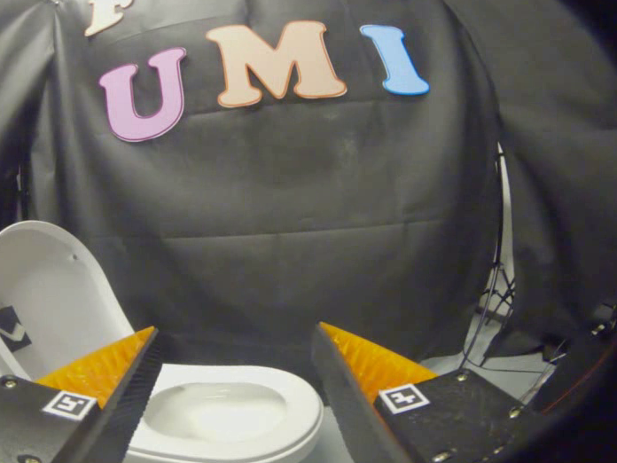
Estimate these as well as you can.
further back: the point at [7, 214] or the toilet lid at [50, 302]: the point at [7, 214]
